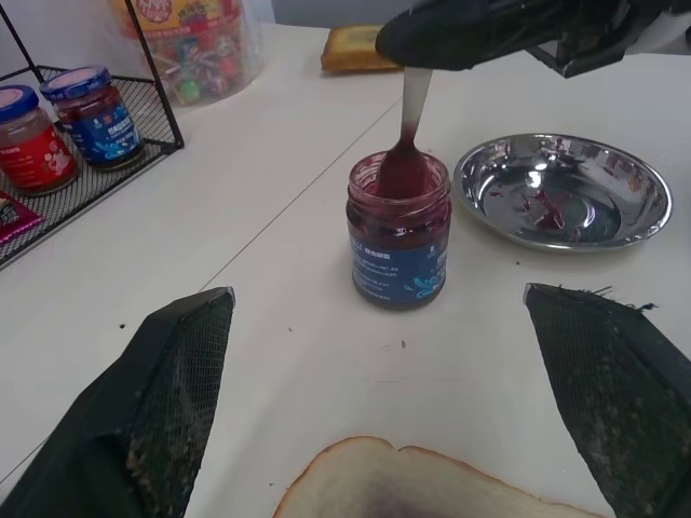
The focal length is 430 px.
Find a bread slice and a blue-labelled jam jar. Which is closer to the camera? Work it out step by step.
Bread slice: pixel (358, 479), depth ≈ 18.1 cm
Blue-labelled jam jar: pixel (92, 112), depth ≈ 38.2 cm
Comparison: 18.1 < 38.2
Closer: bread slice
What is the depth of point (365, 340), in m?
0.25
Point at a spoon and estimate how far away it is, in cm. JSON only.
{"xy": [402, 177], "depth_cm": 21.6}
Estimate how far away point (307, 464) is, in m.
0.20
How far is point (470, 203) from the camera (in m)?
0.29
